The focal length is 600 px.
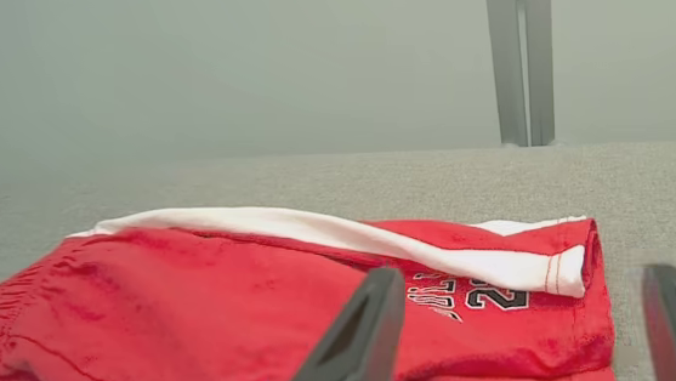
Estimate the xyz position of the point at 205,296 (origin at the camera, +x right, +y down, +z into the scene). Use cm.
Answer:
(-6.1, 5.1, 30.7)

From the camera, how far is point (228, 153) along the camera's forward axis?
943 mm

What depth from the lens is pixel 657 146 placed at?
0.441 meters

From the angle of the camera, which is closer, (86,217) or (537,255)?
(537,255)

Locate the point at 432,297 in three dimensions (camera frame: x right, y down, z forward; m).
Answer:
(0.047, 0.055, 0.302)

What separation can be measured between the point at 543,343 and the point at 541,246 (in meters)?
0.062

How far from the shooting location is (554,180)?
407 millimetres

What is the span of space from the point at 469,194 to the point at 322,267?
13.8cm

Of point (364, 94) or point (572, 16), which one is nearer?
point (572, 16)

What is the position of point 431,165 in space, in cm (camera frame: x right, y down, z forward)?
(7.4, -2.0, 48.2)

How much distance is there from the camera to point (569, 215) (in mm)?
355

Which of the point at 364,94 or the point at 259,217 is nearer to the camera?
the point at 259,217

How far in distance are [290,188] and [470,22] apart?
39.1 cm

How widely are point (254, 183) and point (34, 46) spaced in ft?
1.954

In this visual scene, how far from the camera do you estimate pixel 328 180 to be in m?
0.483

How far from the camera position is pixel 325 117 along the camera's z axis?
870mm

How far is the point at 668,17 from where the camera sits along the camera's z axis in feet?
2.158

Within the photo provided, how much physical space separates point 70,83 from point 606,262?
855mm

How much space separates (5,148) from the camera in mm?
1062

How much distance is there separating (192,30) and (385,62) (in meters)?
0.256

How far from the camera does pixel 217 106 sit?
0.913m

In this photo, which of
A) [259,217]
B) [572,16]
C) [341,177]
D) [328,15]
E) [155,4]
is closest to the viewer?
[259,217]

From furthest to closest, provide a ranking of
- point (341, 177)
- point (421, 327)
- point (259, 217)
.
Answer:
point (341, 177) > point (259, 217) > point (421, 327)
